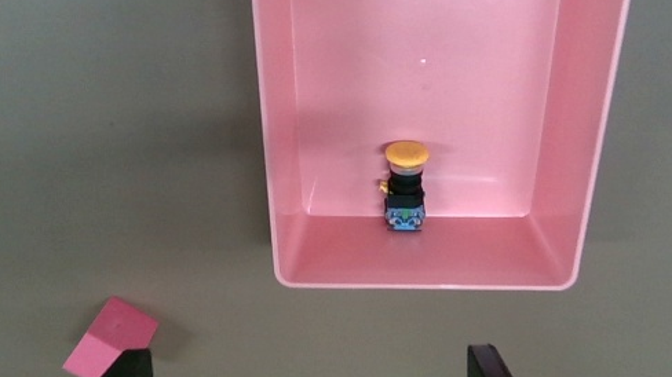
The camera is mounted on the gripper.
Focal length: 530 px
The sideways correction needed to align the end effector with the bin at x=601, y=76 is 18.6 cm to the right.
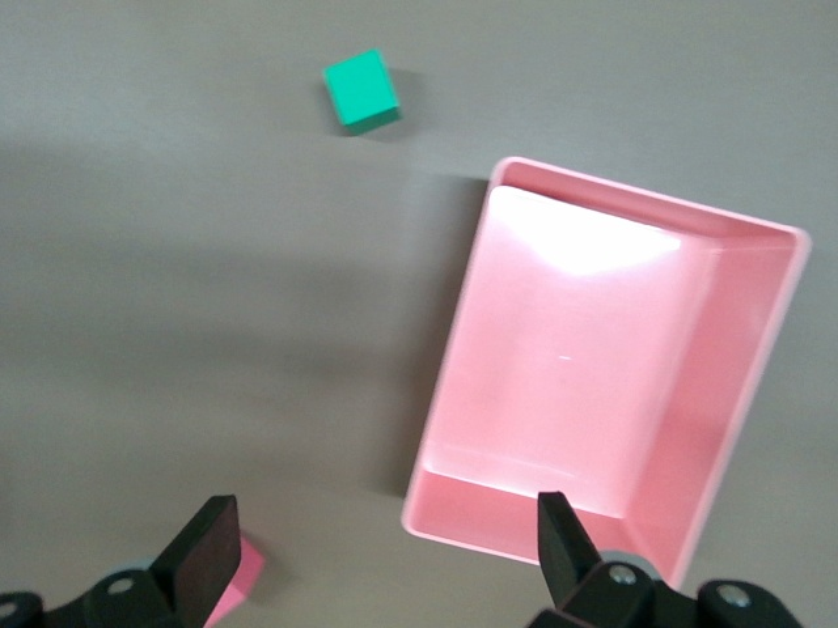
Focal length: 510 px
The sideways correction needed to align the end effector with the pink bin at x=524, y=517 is 11.3 cm to the right.
